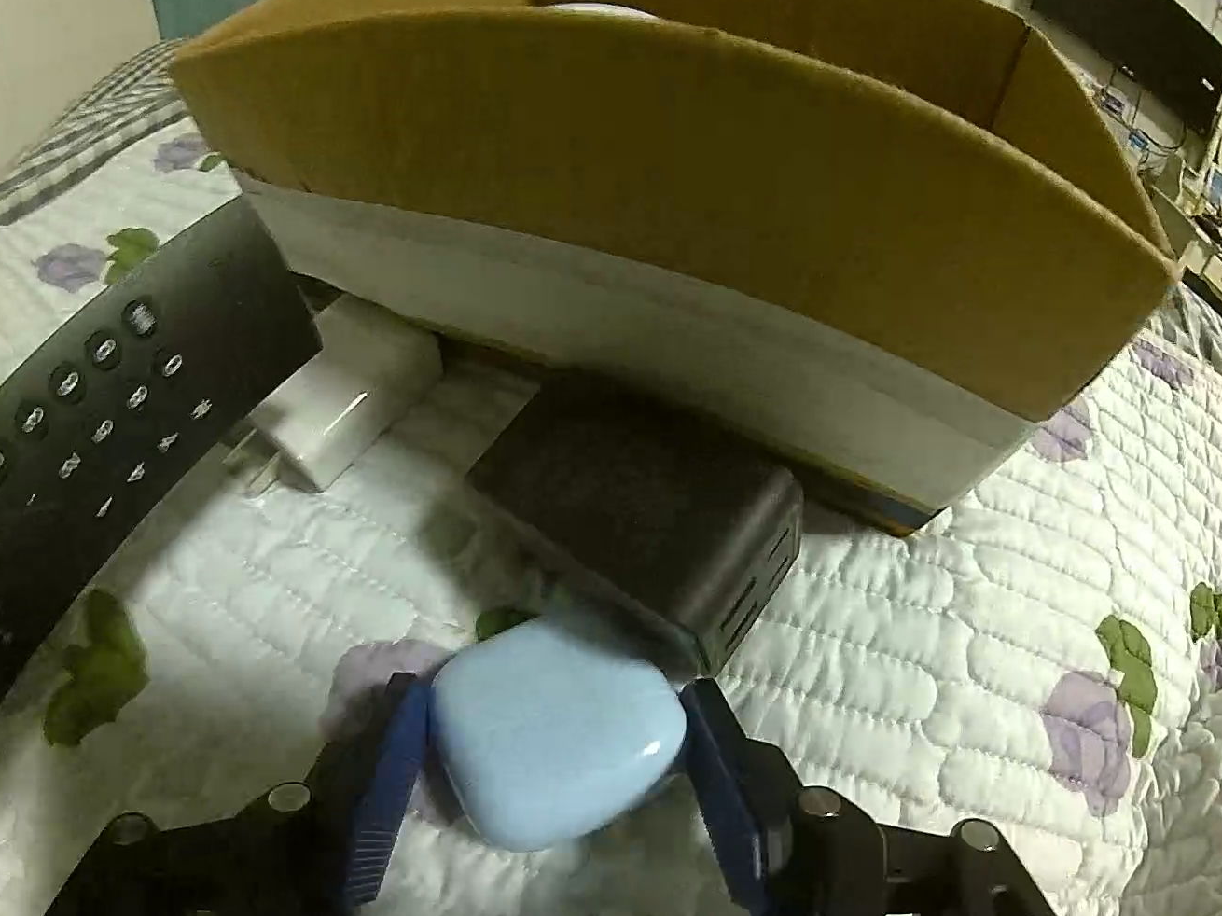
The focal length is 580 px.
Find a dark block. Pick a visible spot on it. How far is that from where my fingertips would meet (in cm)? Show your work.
Where the fingertips would meet: at (558, 697), depth ≈ 12.9 cm
Dark block: at (640, 510), depth ≈ 10.7 cm
Forward = object depth - fingertip depth = 10.7 - 12.9 = -2.2 cm
Right of the fingertips ≈ 1.5 cm
Down from the fingertips ≈ -4.2 cm
Distance = √(forward² + right² + down²) = √((-2.2)² + 1.5² + (-4.2)²) = 5.0 cm
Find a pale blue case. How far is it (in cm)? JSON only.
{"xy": [561, 748], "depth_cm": 9.9}
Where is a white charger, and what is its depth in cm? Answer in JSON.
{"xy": [355, 403], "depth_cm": 14.4}
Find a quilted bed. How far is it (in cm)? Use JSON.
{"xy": [976, 659], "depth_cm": 11.0}
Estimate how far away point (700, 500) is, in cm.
10.4
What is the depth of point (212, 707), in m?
0.115
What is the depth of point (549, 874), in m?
0.100
